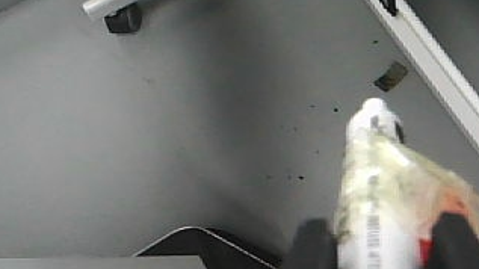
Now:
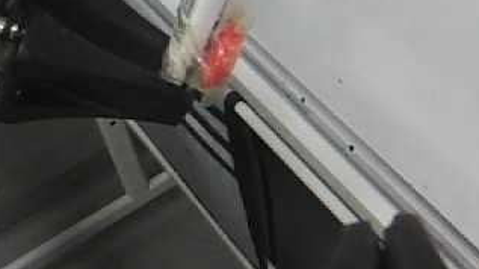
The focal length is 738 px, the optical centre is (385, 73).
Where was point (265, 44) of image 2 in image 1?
out of view
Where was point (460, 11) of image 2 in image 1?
out of view
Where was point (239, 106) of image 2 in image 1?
out of view
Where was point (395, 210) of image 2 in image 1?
out of view
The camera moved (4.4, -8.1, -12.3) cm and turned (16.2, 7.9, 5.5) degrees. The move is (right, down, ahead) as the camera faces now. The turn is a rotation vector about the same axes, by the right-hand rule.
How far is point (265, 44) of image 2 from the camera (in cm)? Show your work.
In image 1: out of view, so can't triangulate
Estimated depth ≈ 45.7 cm
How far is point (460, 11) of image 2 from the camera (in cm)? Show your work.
In image 1: out of view, so can't triangulate
Estimated depth ≈ 28.6 cm
